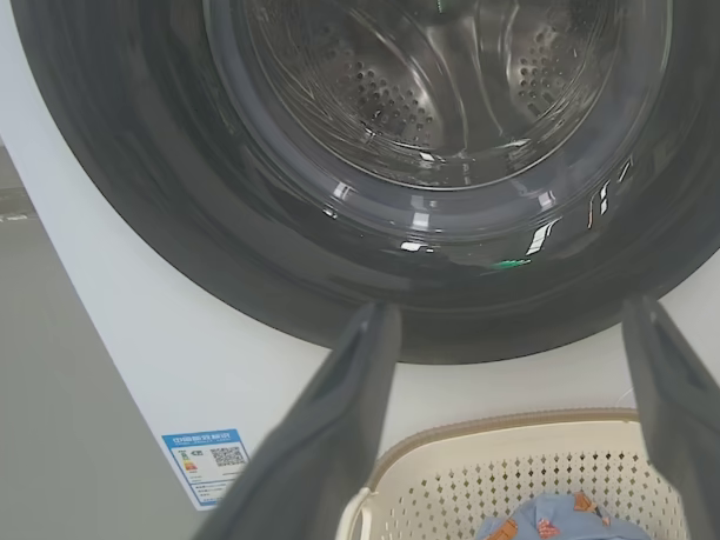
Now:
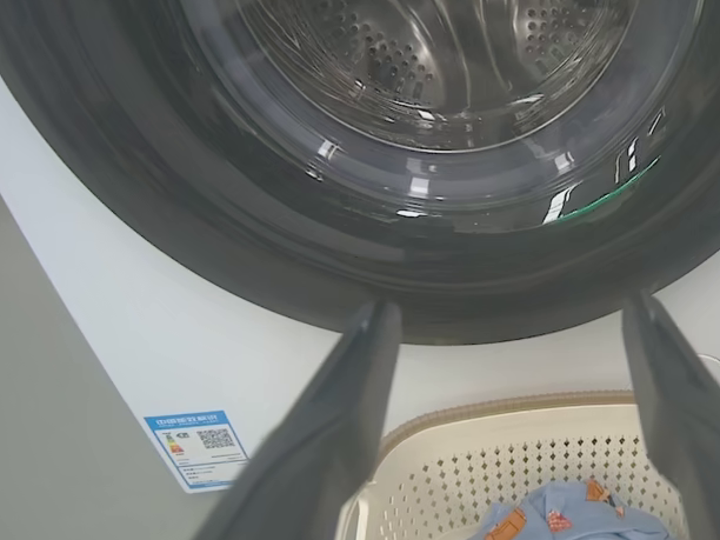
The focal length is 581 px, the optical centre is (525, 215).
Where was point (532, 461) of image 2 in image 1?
[524, 476]
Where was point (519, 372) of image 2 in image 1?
[512, 392]
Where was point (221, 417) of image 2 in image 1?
[234, 435]
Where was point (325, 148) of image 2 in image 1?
[339, 189]
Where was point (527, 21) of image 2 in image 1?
[519, 68]
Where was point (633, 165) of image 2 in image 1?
[604, 208]
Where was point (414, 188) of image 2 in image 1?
[416, 222]
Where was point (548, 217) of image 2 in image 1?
[531, 250]
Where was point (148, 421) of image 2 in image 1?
[165, 439]
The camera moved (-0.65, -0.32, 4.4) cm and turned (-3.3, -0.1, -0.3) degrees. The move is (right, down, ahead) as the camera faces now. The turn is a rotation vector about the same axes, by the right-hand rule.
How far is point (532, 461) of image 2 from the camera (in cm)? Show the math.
Same point in image 1: (524, 476)
Lens distortion: small
Without the rotation = (524, 476) rotated by (3.3, 0.1, 0.3) degrees = (524, 437)
Parallax in y = 437 - 461 = -24 px
Pixels from centre = 437 - 215 = 222 px
Depth = (focal length · move down - pixels from centre · move ahead) / parallax = (581 · (-0.32) - 222 · 4.4) / (-24) = (-185.92 - 976.8) / (-24) = -1162.72 / (-24) = 48.4 cm
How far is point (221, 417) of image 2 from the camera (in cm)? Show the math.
Same point in image 1: (234, 435)
Lens distortion: small
Without the rotation = (234, 435) rotated by (3.3, 0.1, 0.3) degrees = (240, 396)
Parallax in y = 396 - 417 = -21 px
Pixels from centre = 396 - 215 = 181 px
Depth = (focal length · move down - pixels from centre · move ahead) / parallax = (581 · (-0.32) - 181 · 4.4) / (-21) = (-185.92 - 796.4) / (-21) = -982.32 / (-21) = 46.8 cm
